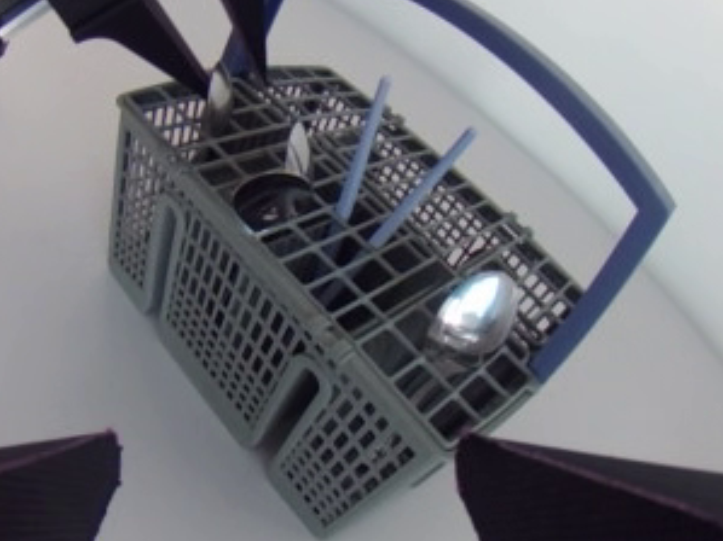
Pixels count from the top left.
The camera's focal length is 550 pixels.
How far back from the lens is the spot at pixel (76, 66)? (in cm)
44.7cm

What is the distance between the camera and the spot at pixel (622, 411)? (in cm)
41.3cm

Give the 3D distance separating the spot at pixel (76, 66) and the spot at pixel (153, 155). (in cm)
31.6cm

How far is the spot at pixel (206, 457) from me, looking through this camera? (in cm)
25.8cm

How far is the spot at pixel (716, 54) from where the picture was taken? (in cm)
48.6cm

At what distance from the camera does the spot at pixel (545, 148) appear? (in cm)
67.4cm

